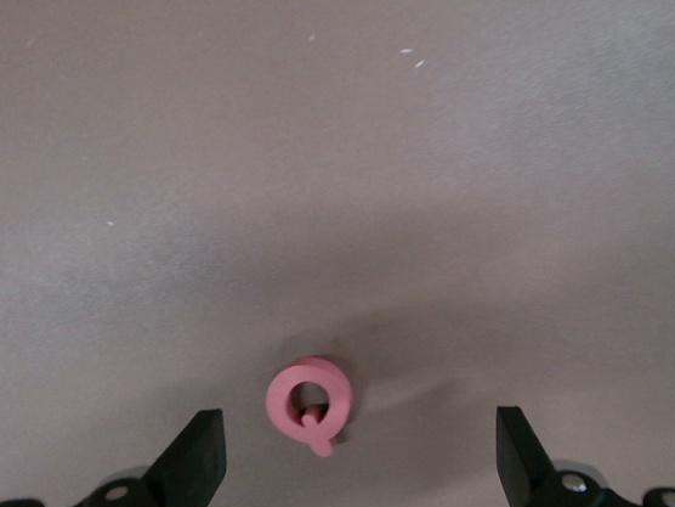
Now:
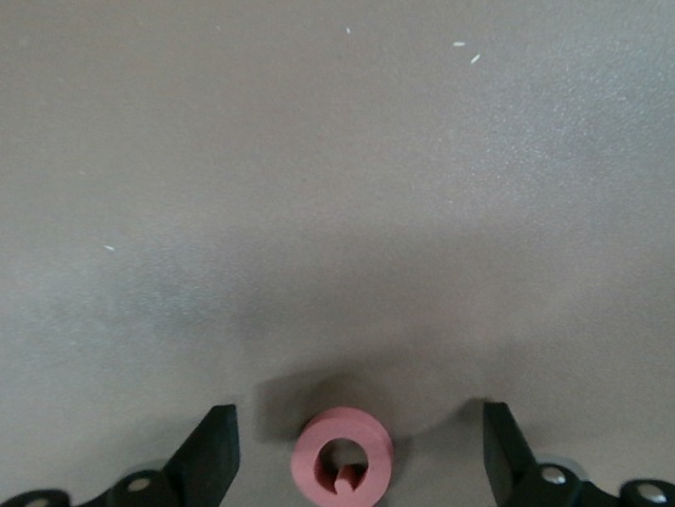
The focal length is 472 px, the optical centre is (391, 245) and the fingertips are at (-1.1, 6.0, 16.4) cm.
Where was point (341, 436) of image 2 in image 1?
[308, 380]
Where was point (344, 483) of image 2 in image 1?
[310, 418]
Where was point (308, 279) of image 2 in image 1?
[281, 250]
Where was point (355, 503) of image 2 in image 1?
[319, 434]
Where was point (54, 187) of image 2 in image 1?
[60, 170]
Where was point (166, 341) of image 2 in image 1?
[161, 302]
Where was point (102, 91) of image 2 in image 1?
[100, 87]
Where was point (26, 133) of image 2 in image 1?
[33, 123]
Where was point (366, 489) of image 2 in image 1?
[328, 423]
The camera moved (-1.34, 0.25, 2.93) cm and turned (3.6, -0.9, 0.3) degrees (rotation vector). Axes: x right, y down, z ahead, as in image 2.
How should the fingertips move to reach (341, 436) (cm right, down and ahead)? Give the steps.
In image 1: (308, 380)
Lens distortion: small
With the camera's turn undone = (308, 380) rotated by (-3.6, 0.9, -0.3) degrees = (315, 413)
Shift in x = 315 - 341 = -26 px
Pixels from centre = 315 - 391 = -76 px
Depth = (focal length · move right - pixels from centre · move ahead) / shift = (472 · (-1.34) - (-76) · 2.93) / (-26) = (-632.48 - (-222.68)) / (-26) = -409.8 / (-26) = 15.8 cm
Right of the camera = (x - centre x) · depth / focal length = (341 - 391) · 15.8 / 472 = -1.7 cm
Down from the camera = (y - centre y) · depth / focal length = (436 - 245) · 15.8 / 472 = 6.4 cm
From the fingertips = (right, down, depth) - fingertips = (-1.7, 6.4, 15.8) - (-1.1, 6.0, 16.4) = (-0.6, 0.4, -0.6) cm
Would closing now pinch that exact spot? yes
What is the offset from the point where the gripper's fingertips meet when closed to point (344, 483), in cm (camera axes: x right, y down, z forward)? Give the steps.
In image 1: (310, 418)
Lens distortion: small
With the camera's turn undone = (310, 418) rotated by (-3.6, 0.9, -0.3) degrees = (317, 452)
Shift in y = 452 - 483 = -31 px
Pixels from centre = 452 - 245 = 207 px
Depth = (focal length · move down - pixels from centre · move ahead) / shift = (472 · 0.25 - 207 · 2.93) / (-31) = (118 - 606.51) / (-31) = -488.51 / (-31) = 15.8 cm
Right of the camera = (x - centre x) · depth / focal length = (344 - 391) · 15.8 / 472 = -1.6 cm
Down from the camera = (y - centre y) · depth / focal length = (483 - 245) · 15.8 / 472 = 8.0 cm
From the fingertips = (right, down, depth) - fingertips = (-1.6, 8.0, 15.8) - (-1.1, 6.0, 16.4) = (-0.5, 2.0, -0.6) cm
Would closing now pinch that exact spot? no
